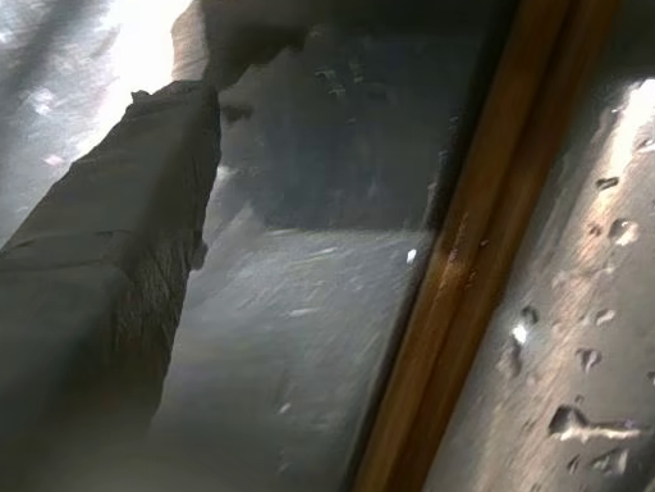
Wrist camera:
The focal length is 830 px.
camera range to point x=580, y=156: 16 cm.
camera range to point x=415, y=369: 18 cm.
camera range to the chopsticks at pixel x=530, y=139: 15 cm.
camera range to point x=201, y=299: 18 cm.
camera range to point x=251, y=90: 15 cm.
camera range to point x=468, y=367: 18 cm.
